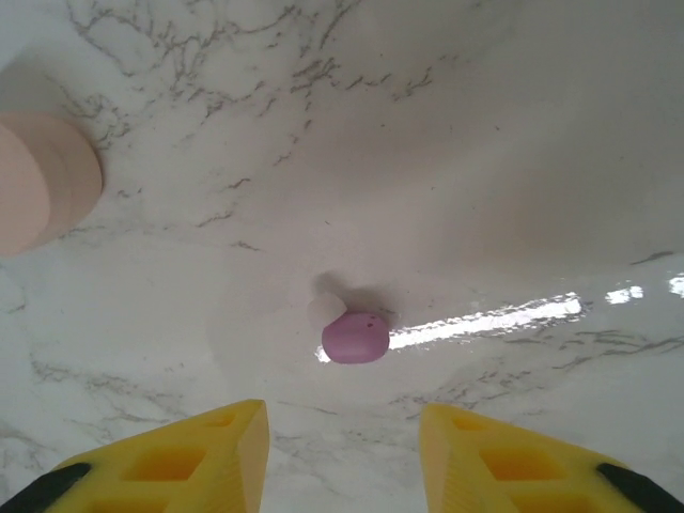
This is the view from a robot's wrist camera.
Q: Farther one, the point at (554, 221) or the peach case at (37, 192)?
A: Comparing the peach case at (37, 192) and the point at (554, 221), the more distant object is the peach case at (37, 192).
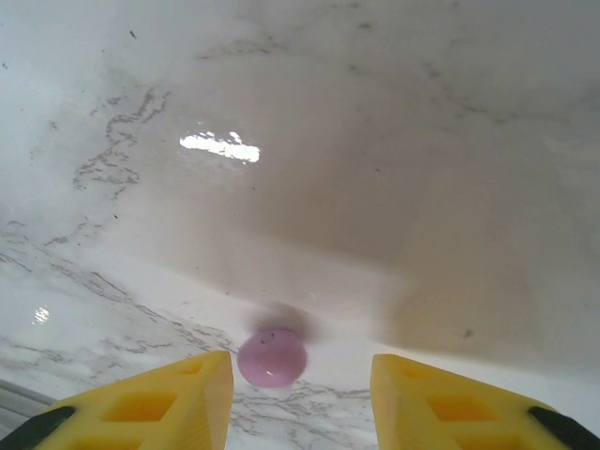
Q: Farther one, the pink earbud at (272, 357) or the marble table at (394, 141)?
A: Comparing the marble table at (394, 141) and the pink earbud at (272, 357), the more distant object is the pink earbud.
